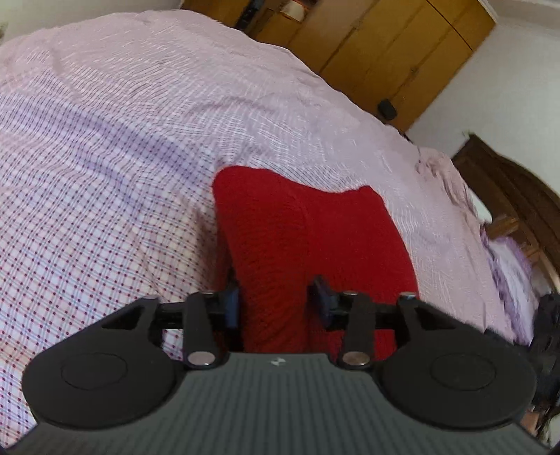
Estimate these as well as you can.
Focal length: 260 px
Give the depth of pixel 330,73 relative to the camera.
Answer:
89.9in
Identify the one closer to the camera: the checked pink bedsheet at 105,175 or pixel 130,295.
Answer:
pixel 130,295
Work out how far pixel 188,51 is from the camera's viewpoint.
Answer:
18.3in
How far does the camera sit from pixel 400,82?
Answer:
88.1in
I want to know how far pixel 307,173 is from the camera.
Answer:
15.2in
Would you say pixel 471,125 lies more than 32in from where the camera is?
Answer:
yes
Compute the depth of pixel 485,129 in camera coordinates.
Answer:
65.3in
